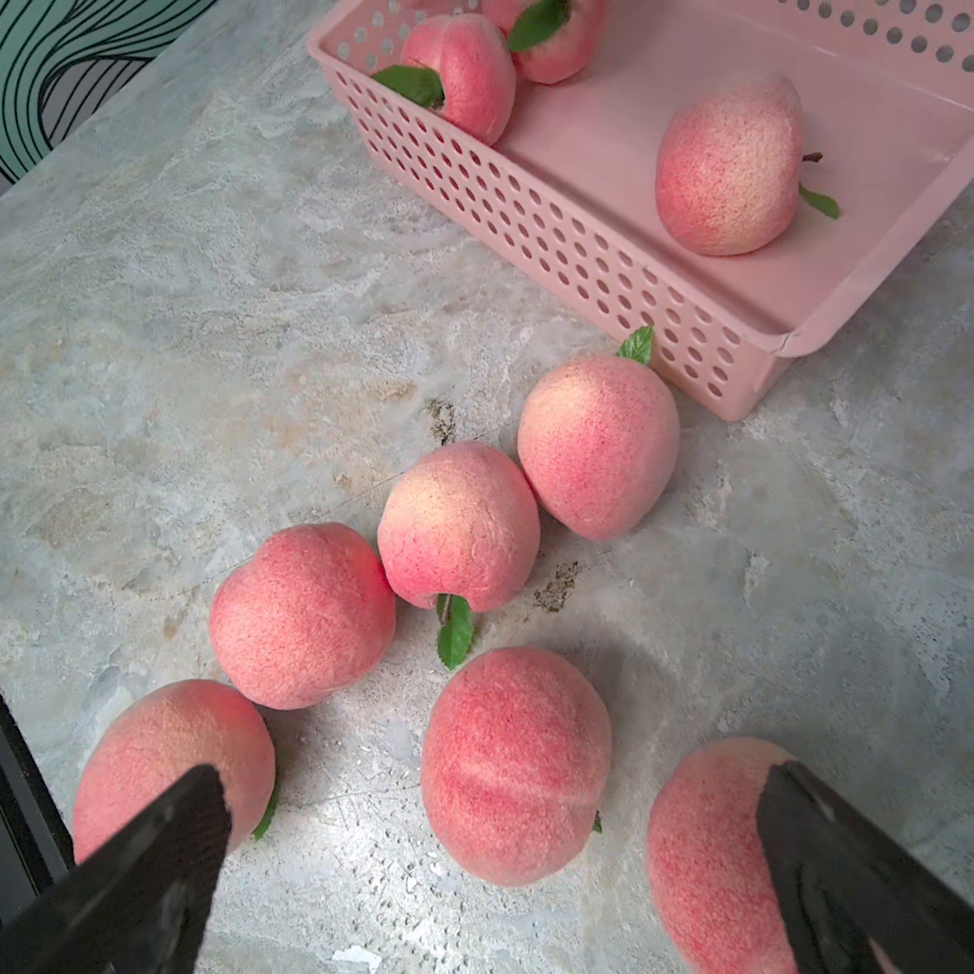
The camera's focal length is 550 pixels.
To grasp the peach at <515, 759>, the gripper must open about 67 millimeters.
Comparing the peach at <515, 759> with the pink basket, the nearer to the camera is the peach.
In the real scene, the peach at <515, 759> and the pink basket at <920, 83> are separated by 419 millimeters, point to point.
